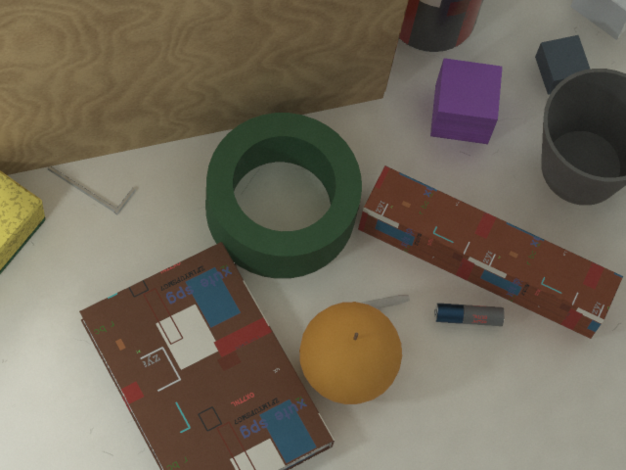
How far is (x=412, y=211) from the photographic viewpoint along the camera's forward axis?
1294mm

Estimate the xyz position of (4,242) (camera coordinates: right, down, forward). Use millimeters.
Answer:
(-223, 5, 1273)

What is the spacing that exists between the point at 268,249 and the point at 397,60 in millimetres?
213

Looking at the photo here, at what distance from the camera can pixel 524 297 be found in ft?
4.28

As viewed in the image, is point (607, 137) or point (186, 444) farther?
point (607, 137)

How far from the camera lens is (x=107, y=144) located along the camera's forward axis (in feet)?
4.35

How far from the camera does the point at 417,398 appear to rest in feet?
4.24

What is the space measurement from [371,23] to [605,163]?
239 millimetres

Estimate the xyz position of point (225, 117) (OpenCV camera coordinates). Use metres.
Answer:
(-0.066, -0.089, 1.337)

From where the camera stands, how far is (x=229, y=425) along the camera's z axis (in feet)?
4.11

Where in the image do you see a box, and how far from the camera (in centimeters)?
(489, 252), 128.7 centimeters

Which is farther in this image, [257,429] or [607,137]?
[607,137]

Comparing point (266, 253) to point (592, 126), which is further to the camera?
point (592, 126)

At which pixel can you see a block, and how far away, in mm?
[560,60], 1373 mm

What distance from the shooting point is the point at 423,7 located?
4.363 feet

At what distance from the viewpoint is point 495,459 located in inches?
50.33

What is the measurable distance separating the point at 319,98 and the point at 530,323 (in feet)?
0.77

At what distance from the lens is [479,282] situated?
51.90 inches

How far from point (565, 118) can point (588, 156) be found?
3.7 centimetres
